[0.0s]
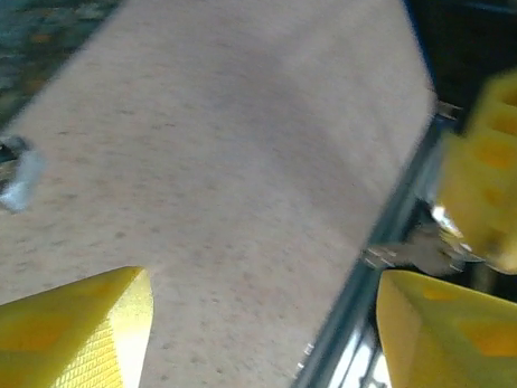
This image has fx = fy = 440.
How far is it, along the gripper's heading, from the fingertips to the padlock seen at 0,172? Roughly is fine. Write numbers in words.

nine centimetres

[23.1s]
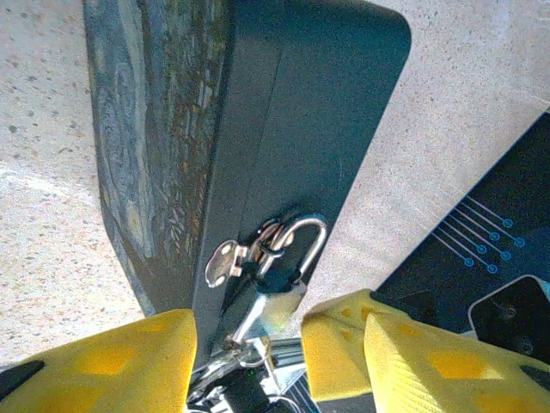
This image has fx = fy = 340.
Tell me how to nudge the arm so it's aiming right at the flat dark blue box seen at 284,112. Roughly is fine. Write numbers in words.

right by zero centimetres, then up by five centimetres

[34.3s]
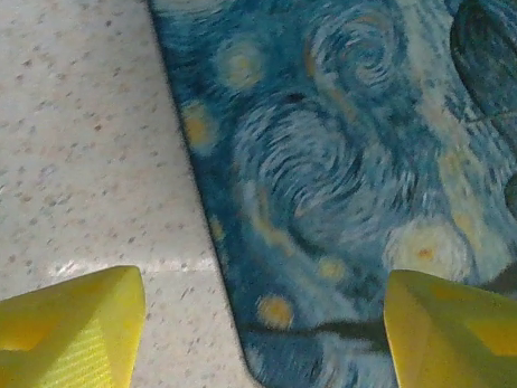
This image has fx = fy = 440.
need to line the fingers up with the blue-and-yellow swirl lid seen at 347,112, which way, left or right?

right

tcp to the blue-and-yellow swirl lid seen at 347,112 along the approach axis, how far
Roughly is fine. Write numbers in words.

five centimetres

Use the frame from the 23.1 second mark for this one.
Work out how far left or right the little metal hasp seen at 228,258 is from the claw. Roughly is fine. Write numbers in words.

left by two centimetres

